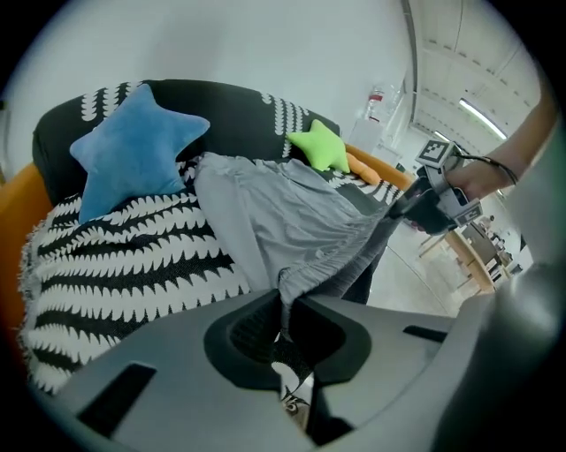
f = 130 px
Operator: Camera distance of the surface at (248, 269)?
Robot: 167 millimeters
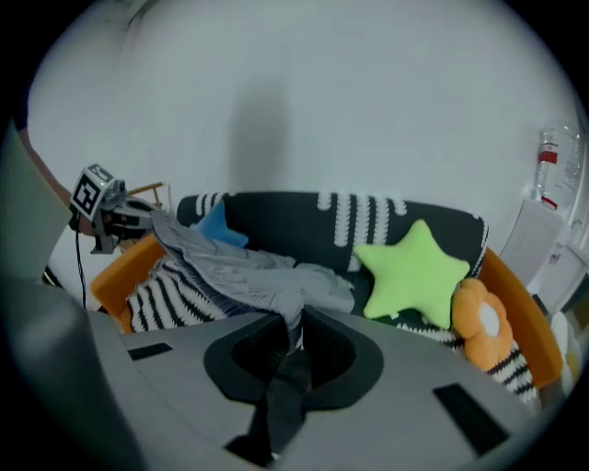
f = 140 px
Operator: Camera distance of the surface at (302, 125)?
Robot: 416 millimeters
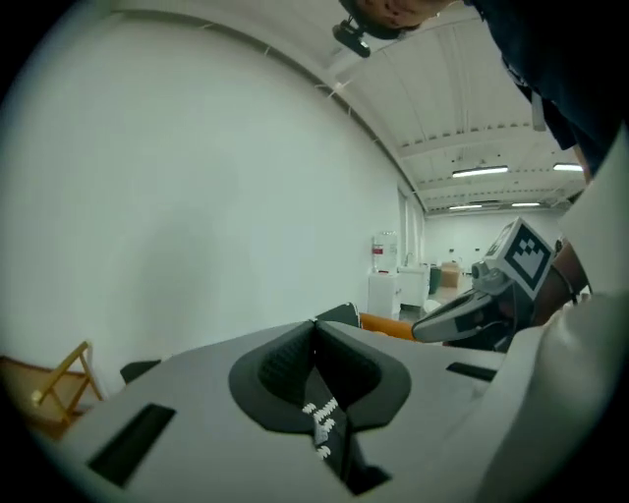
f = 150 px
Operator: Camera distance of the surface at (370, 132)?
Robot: 1865 millimeters
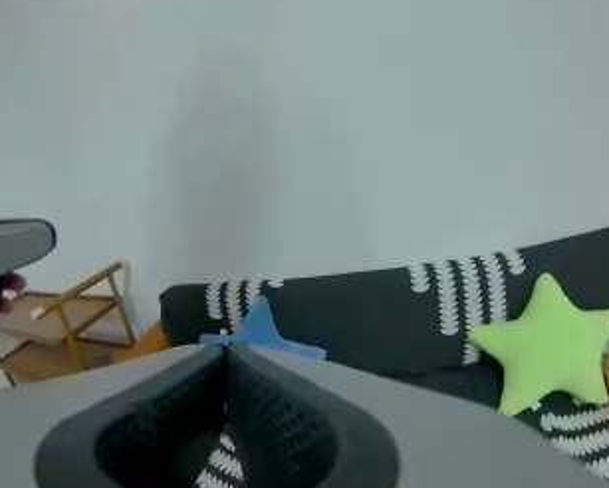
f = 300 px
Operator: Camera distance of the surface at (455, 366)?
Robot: 841 millimeters
